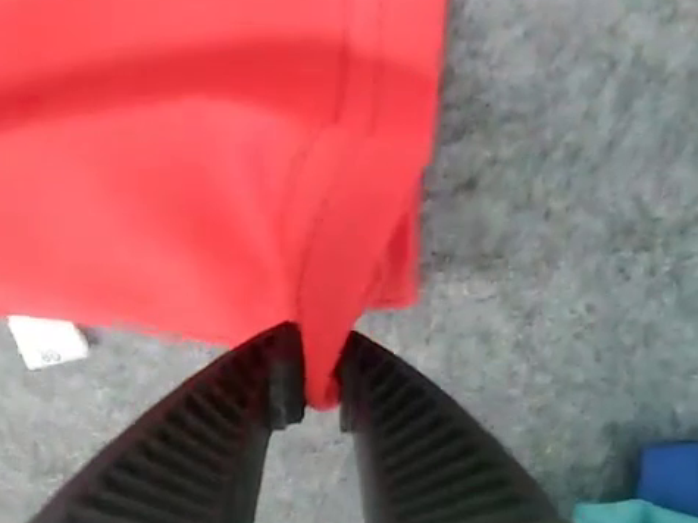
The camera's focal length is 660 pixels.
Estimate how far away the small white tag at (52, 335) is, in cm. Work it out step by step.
Real span ≈ 1.5 cm
Edges: (16, 345), (78, 329)
Apparent span = √((78 - 16)² + (345 - 329)²) = 64 px
Depth = focal length · real span / apparent span = 660 · 1.5 / 64 = 15.5 cm
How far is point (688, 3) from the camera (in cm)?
11.6
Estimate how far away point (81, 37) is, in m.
0.116
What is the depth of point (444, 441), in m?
0.097
